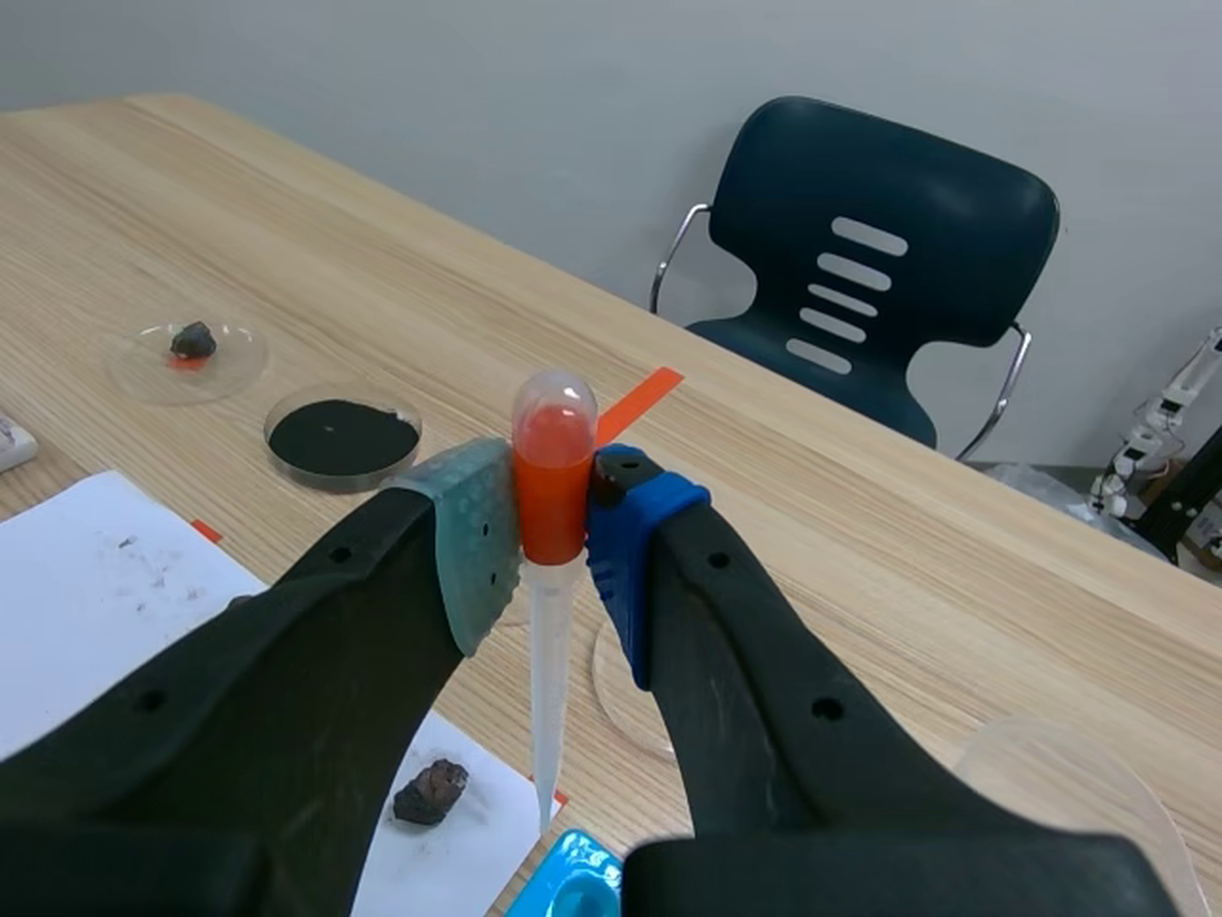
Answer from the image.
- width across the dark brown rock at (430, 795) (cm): 2
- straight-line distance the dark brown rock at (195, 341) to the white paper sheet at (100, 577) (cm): 18
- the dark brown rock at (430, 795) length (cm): 3
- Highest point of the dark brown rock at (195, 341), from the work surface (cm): 2
